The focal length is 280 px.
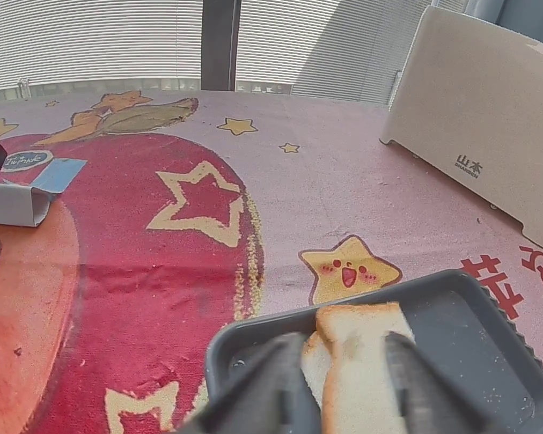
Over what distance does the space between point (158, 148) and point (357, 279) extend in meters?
0.210

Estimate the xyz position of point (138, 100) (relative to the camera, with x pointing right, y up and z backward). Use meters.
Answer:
(-0.180, 0.148, -0.345)

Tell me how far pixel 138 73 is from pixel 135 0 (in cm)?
18.2

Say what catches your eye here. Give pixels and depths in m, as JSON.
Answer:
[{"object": "dark tray", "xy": [505, 363], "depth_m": 0.112}]

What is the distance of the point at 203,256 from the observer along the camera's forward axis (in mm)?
170

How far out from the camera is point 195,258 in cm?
16.9

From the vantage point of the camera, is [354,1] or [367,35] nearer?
[354,1]

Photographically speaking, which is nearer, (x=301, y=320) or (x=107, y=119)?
(x=301, y=320)

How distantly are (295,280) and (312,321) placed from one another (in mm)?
33

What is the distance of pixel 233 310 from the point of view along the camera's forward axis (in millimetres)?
145

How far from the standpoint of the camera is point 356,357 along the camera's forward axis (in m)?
0.104

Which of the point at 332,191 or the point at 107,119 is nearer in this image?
the point at 332,191

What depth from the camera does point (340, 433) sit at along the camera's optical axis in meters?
0.083

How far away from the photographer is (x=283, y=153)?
26.7 centimetres

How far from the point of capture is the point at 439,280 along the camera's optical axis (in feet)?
0.484

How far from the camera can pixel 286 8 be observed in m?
0.557

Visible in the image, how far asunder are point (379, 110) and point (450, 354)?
1.210 ft

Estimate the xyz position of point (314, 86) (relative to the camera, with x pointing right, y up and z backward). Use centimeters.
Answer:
(10.5, 34.4, -69.4)
